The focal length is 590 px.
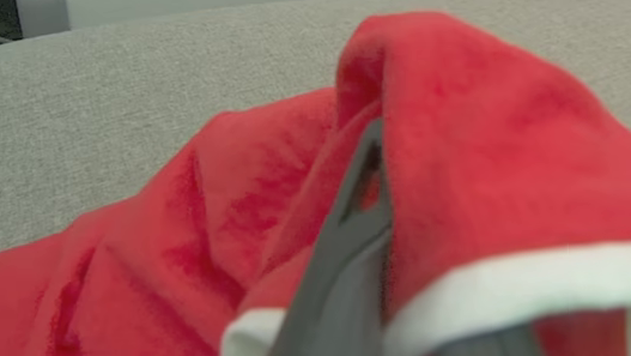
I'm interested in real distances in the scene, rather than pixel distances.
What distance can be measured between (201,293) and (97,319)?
31mm

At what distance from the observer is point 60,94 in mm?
289

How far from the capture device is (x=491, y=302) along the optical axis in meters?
0.063

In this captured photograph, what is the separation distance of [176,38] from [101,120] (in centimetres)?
8.1

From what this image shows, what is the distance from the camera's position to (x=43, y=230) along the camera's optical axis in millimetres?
229

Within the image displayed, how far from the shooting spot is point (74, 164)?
0.252m

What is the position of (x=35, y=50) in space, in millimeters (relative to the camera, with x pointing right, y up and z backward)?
(-147, 68, -326)

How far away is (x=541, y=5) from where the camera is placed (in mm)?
394

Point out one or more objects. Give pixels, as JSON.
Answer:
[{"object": "red garment", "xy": [487, 156]}]

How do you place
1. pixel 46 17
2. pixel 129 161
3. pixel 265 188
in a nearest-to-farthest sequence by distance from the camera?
pixel 265 188 < pixel 129 161 < pixel 46 17

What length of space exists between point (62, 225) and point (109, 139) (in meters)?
0.047

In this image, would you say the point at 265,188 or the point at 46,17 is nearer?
the point at 265,188

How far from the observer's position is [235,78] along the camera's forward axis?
0.299 meters

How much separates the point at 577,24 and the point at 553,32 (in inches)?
1.21

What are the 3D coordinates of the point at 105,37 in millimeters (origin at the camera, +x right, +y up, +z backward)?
(-114, 78, -335)

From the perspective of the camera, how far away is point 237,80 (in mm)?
297

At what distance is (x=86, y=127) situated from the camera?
26.9 centimetres
